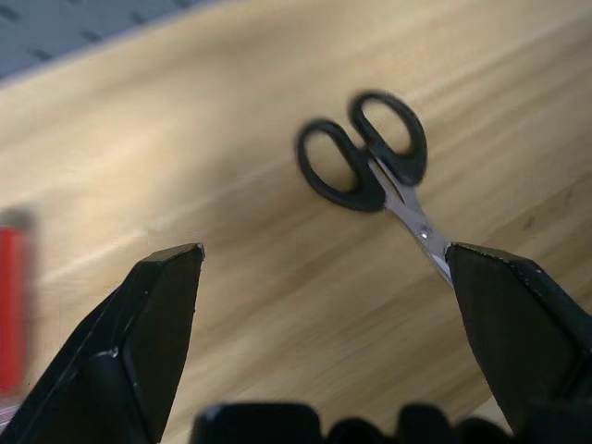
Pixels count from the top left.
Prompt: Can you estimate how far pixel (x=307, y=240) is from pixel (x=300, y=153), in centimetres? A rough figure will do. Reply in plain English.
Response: approx 4 cm

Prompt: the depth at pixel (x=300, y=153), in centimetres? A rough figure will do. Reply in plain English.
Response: 17 cm.

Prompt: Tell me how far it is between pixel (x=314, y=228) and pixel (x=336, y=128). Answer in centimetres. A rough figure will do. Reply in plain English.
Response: Around 5 cm, point to point.

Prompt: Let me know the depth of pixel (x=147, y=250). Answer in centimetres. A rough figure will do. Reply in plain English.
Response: It's roughly 16 cm from the lens.

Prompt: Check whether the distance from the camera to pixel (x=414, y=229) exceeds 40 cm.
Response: no

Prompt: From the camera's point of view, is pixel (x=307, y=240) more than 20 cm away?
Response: no

